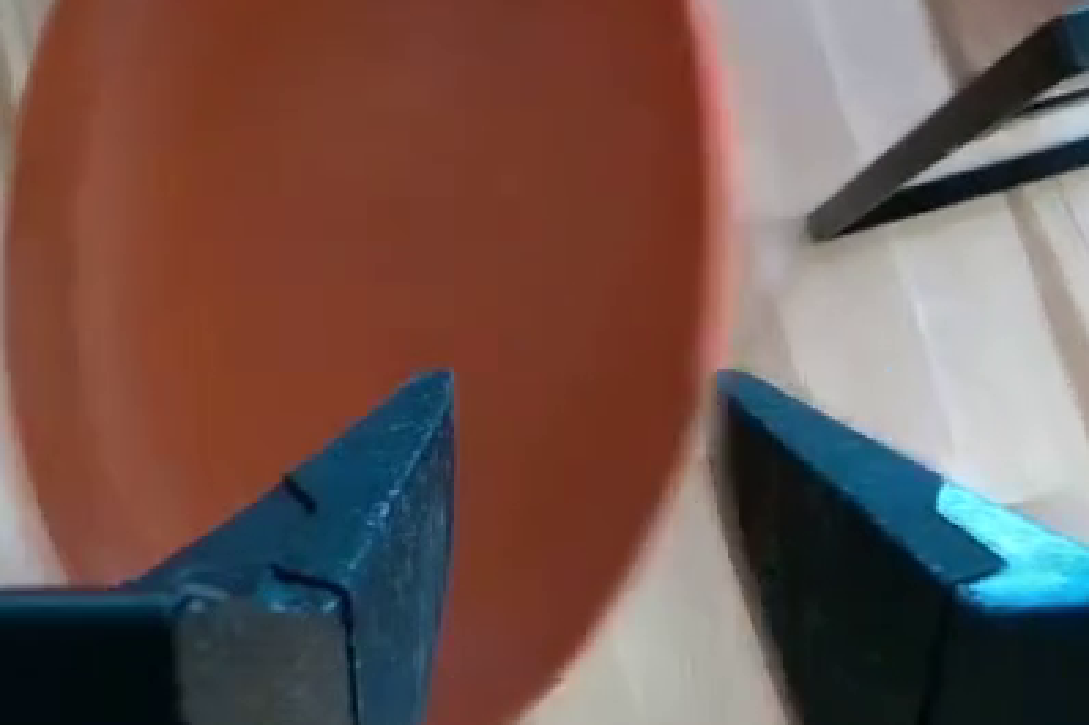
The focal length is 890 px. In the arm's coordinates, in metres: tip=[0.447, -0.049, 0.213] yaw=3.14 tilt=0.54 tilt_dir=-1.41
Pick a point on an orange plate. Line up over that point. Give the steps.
Orange plate: pixel (368, 181)
Going straight down, the gripper lands at: (603, 406)
Offset right in the image ~ -0.048 m
Offset up in the image ~ 0.046 m
Image right, in the arm's axes = (cos(yaw), sin(yaw)) = (cos(3.14), sin(3.14)) = (-1.000, 0.002)
Image up, in the arm's axes = (-sin(yaw), cos(yaw)) = (-0.002, -1.000)
Move = offset right * image right + offset up * image up = -0.048 * (-1.000, 0.002) + 0.046 * (-0.002, -1.000) = (0.048, -0.046) m
Target = tip + move = (0.447, -0.049) + (0.048, -0.046) = (0.495, -0.095) m
Length of the move = sqrt(0.048**2 + (-0.046)**2) = 0.066 m
Lined up already (within 0.02 m)? 0.066 >= 0.02, so no
